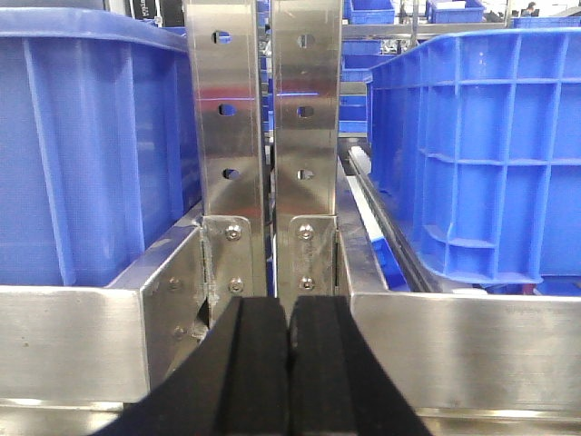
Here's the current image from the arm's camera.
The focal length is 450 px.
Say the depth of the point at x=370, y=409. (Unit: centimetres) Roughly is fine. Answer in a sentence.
The depth of the point at x=370, y=409 is 7 centimetres.

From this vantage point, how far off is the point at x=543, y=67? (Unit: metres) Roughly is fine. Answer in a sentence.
In camera coordinates, the point at x=543, y=67 has a depth of 0.28 metres.

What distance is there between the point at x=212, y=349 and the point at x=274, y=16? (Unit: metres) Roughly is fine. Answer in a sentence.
The point at x=274, y=16 lies at a distance from the point at x=212, y=349 of about 0.28 metres.

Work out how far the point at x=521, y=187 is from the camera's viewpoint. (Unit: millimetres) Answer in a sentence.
In camera coordinates, the point at x=521, y=187 has a depth of 298 millimetres.

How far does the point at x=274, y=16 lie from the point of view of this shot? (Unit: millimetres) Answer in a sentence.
From the viewpoint of this photo, the point at x=274, y=16 is 318 millimetres away.

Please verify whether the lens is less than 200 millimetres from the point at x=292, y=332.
Yes

